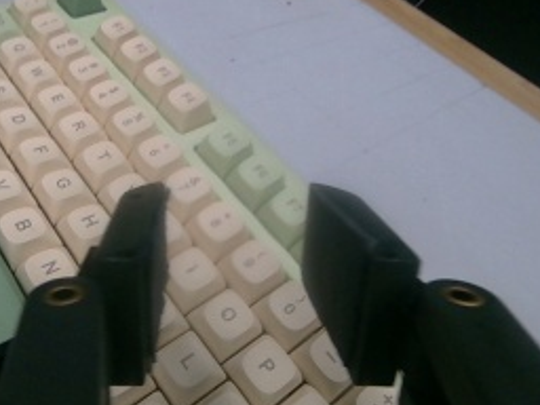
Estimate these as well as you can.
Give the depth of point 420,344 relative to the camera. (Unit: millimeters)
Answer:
Its depth is about 76 millimeters.
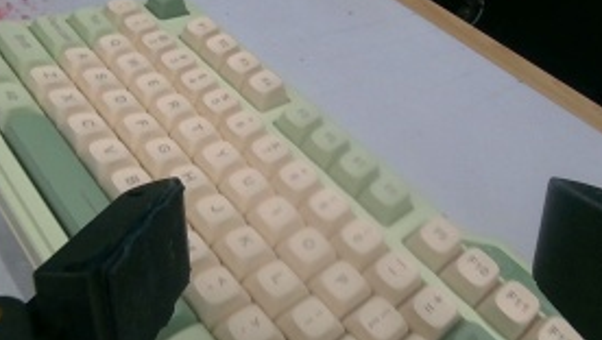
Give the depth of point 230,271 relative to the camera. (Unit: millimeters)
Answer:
Its depth is about 171 millimeters.
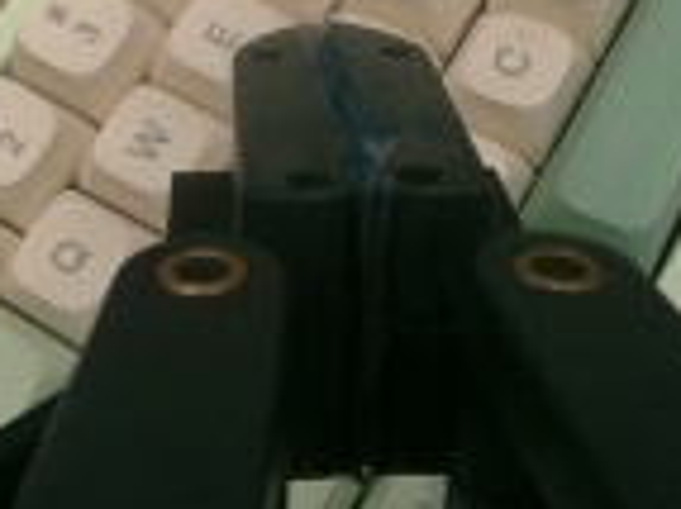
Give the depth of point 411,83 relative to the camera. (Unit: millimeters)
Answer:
Its depth is about 101 millimeters.
